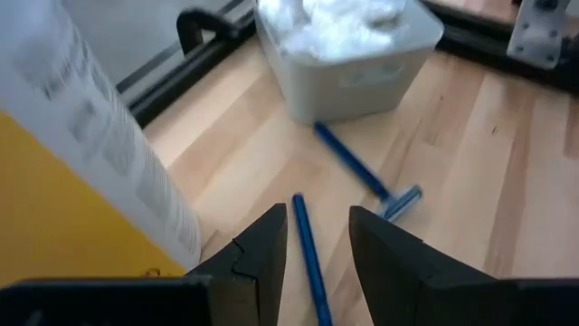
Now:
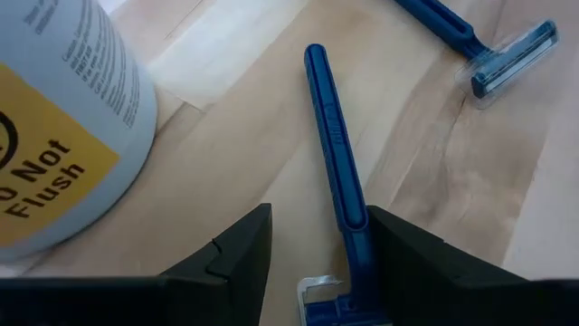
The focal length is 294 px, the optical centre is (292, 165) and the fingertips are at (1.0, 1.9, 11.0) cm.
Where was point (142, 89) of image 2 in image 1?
[193, 224]
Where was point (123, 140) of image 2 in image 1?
[187, 260]
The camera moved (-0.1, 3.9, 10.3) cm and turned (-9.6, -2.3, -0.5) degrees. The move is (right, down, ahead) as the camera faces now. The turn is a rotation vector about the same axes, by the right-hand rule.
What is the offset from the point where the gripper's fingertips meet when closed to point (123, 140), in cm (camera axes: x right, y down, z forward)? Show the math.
In image 1: (187, 260)
Lens distortion: small
With the camera's turn undone = (187, 260) rotated by (9.6, 2.3, 0.5) degrees = (203, 206)
Parallax in x = 203 - 123 = 80 px
Pixels from centre = 203 - 292 = -89 px
Depth = (focal length * move right - pixels from centre * move ahead) / parallax = (294 * (-0.1) - (-89) * 10.3) / 80 = (-29.4 - (-916.7)) / 80 = 887.3 / 80 = 11.1 cm
Right of the camera = (x - centre x) * depth / focal length = (123 - 292) * 11.1 / 294 = -6.4 cm
Down from the camera = (y - centre y) * depth / focal length = (140 - 165) * 11.1 / 294 = -0.9 cm
From the fingertips = (right, down, depth) - fingertips = (-6.4, -0.9, 11.1) - (1.0, 1.9, 11.0) = (-7.4, -2.8, 0.1) cm
Between the fingers? no
